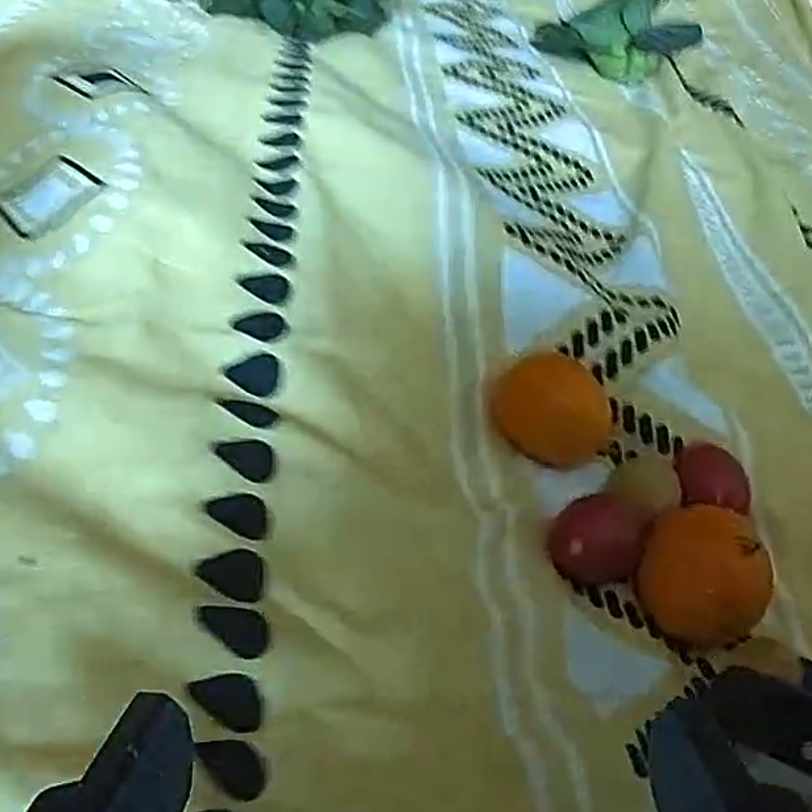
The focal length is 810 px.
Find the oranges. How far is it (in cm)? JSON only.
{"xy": [549, 410], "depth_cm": 24.6}
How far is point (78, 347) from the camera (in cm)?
21.5
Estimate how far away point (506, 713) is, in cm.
18.4
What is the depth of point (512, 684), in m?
0.19
